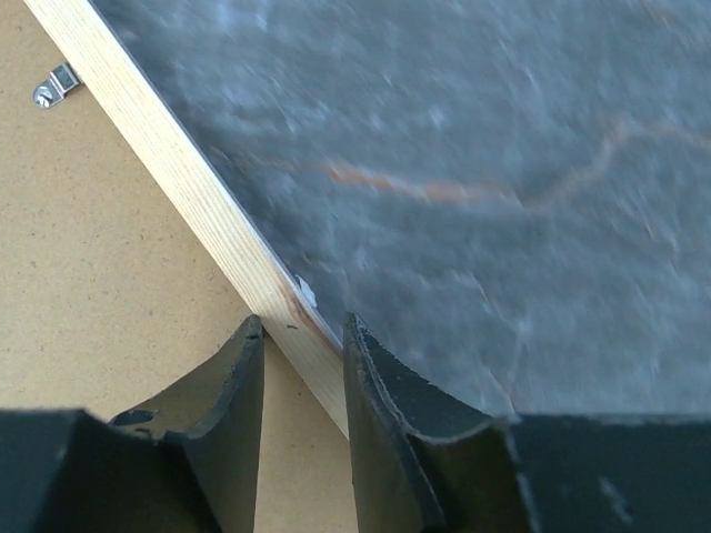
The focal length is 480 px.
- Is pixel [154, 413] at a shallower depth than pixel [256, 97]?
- yes
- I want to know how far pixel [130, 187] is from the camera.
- Looks like 5.8 in.
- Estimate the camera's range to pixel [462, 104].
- Close to 6.6 in.
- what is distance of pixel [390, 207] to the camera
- Maybe 6.6 in.
